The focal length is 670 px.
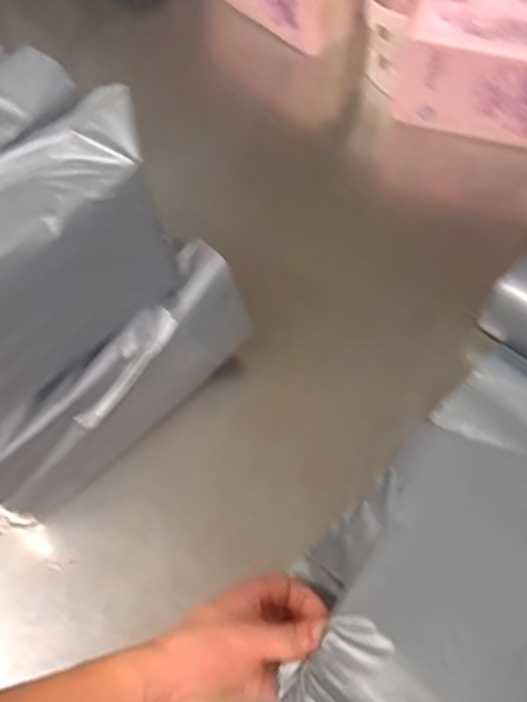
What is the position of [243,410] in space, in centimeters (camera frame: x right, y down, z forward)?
(-2.1, 6.4, 72.6)

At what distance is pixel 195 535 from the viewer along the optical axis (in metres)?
0.65

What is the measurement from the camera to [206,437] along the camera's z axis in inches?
27.25

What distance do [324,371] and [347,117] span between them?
18.00 inches

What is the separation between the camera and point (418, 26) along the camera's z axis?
30.85 inches

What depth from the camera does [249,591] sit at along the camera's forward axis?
50.1cm

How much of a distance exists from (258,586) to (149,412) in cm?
19.7

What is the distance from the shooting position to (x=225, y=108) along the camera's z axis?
3.566 ft

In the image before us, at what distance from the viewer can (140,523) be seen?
624 mm

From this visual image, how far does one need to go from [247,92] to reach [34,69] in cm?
58.2

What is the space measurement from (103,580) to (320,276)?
0.41 meters

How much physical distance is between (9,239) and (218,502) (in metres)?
0.35

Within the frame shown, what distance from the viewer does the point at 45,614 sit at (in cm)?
57.7

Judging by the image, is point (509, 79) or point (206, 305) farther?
point (509, 79)

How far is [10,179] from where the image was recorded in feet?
1.54

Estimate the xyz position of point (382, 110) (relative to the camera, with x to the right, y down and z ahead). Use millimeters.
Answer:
(167, -336, 915)

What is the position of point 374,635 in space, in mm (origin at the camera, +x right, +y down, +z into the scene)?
(70, 180, 426)

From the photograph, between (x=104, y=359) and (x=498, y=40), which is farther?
(x=498, y=40)

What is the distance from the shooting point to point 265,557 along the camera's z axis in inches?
26.39

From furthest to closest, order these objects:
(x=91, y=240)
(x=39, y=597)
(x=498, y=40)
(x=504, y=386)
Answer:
(x=498, y=40)
(x=504, y=386)
(x=39, y=597)
(x=91, y=240)

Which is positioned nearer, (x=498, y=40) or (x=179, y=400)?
(x=179, y=400)

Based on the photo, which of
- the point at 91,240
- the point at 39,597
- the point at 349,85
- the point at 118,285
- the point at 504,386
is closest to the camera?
the point at 91,240

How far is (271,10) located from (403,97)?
10.01 inches
